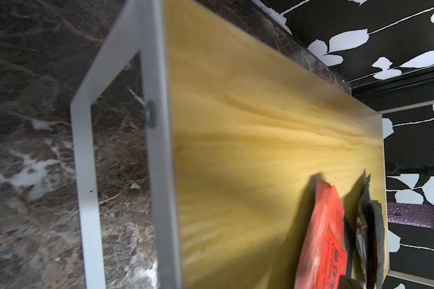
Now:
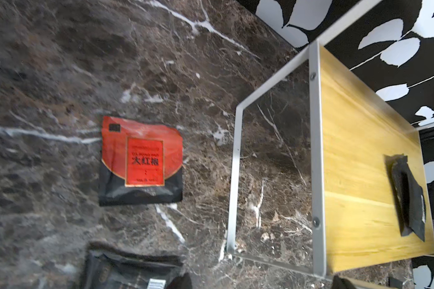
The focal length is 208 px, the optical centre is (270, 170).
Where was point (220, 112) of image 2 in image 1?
[22, 126]
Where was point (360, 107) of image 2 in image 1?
[303, 137]
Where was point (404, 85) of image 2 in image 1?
[364, 31]
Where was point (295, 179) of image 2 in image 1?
hidden
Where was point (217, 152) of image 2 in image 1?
[32, 215]
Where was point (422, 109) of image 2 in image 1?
[380, 60]
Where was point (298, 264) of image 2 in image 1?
out of view
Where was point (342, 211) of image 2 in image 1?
out of view
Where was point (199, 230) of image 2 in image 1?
out of view
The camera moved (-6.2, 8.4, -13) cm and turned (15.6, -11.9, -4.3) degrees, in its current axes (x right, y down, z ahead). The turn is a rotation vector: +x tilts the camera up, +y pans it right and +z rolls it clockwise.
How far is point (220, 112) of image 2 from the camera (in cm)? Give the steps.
Same point in image 1: (22, 126)
Lens distortion: small
With the camera's turn undone = (22, 126) rotated by (-15.6, 11.9, 4.3) degrees = (112, 173)
Parallax in x = 112 − 220 = -108 px
Pixels from centre = 112 − 270 = -158 px
Depth = (focal length × move right − pixels from centre × move ahead) / parallax = (208 × (-6.2) − (-158) × (-13)) / (-108) = (-1289.6 − 2054) / (-108) = -3343.6 / (-108) = 31.0 cm
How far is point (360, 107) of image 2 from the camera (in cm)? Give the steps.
Same point in image 1: (303, 137)
Lens distortion: small
With the camera's turn undone = (303, 137) rotated by (-15.6, 11.9, 4.3) degrees = (350, 198)
Parallax in y = 198 − 107 = 91 px
Pixels from centre = 198 − 170 = 28 px
Depth = (focal length × move down − pixels from centre × move ahead) / parallax = (208 × 8.4 − 28 × (-13)) / 91 = (1747.2 − (-364)) / 91 = 2111.2 / 91 = 23.2 cm
